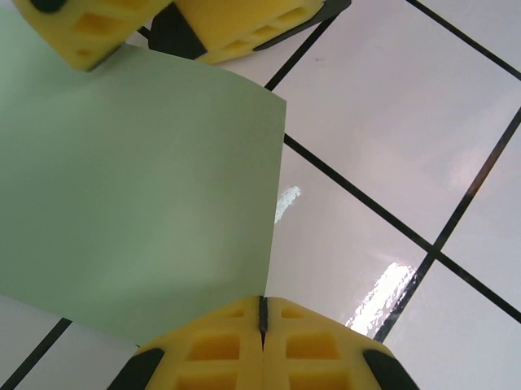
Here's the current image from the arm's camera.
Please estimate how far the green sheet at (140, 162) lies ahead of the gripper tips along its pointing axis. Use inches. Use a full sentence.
Only counting the approach direction, the green sheet at (140, 162) is forward of the fingertip plane by 2.2in.
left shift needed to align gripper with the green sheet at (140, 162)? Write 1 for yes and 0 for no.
1
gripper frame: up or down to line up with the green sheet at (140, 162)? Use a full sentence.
For pointing at the green sheet at (140, 162), the required vertical shift in the gripper's own frame is up.
